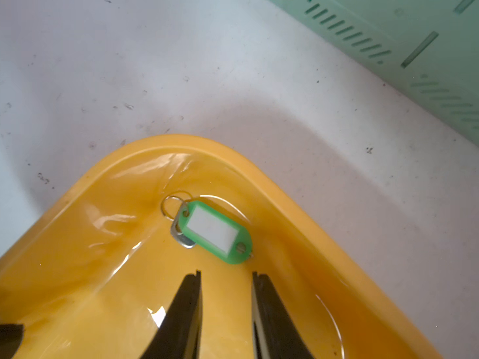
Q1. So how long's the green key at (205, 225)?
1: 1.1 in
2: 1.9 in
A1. 2

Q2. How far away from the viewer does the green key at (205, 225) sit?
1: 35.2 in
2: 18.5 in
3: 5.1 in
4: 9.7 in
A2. 3

